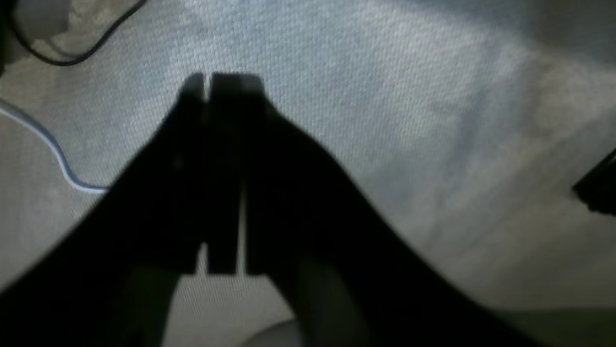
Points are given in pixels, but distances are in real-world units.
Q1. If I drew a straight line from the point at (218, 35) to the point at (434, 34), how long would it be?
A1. 0.106 m

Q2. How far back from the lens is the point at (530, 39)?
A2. 0.245 m

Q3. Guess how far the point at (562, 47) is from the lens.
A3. 0.251 m

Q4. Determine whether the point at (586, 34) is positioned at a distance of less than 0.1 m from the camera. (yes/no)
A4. No

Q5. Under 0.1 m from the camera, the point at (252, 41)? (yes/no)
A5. No

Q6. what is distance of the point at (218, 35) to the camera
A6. 0.219 m

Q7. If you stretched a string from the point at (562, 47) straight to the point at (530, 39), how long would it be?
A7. 0.018 m

